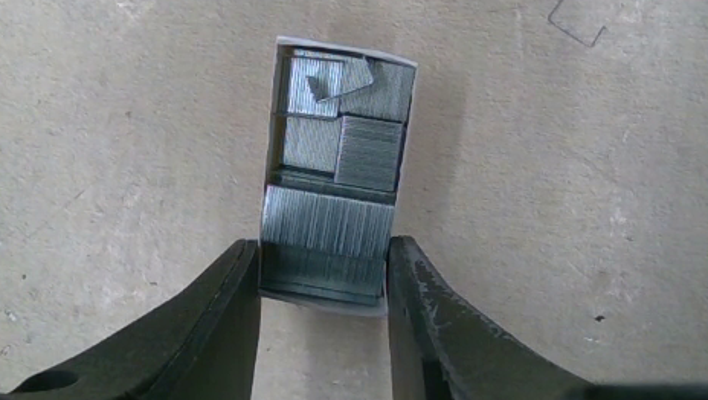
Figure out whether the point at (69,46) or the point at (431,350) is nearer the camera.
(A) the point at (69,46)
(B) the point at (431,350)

B

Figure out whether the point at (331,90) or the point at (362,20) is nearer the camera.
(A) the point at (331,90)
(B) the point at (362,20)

A

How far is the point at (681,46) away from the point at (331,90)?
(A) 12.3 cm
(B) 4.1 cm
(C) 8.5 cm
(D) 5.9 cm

C

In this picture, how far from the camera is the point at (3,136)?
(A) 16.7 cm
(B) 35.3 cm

A

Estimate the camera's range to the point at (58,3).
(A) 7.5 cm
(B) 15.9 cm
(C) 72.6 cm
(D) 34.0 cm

B

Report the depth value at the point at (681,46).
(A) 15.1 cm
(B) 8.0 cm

A

